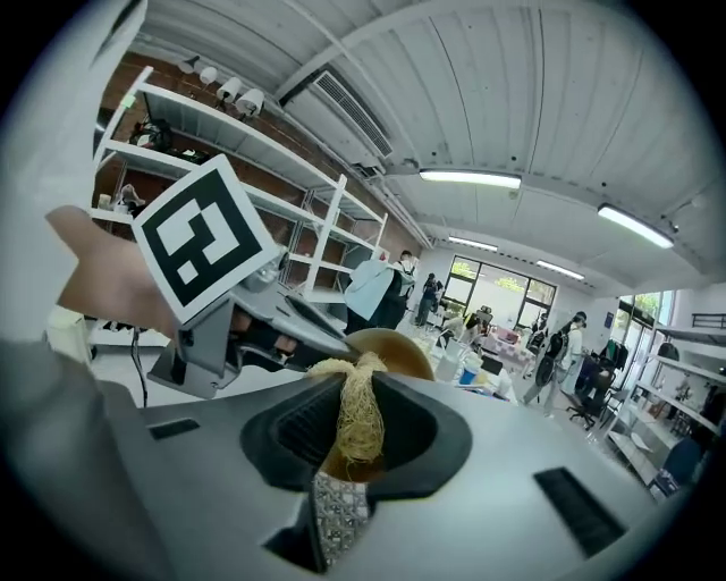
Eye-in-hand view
(1) how far away is the spot at pixel (370, 134) from the camera in this shot
Answer in cm.
Solution: about 156 centimeters
(2) Can you tell how far the spot at pixel (498, 306) is from the camera (cm)?
Solution: about 392 centimeters
(3) checking depth order, the spot at pixel (403, 283) or the spot at pixel (445, 314) nearer the camera?
Solution: the spot at pixel (403, 283)
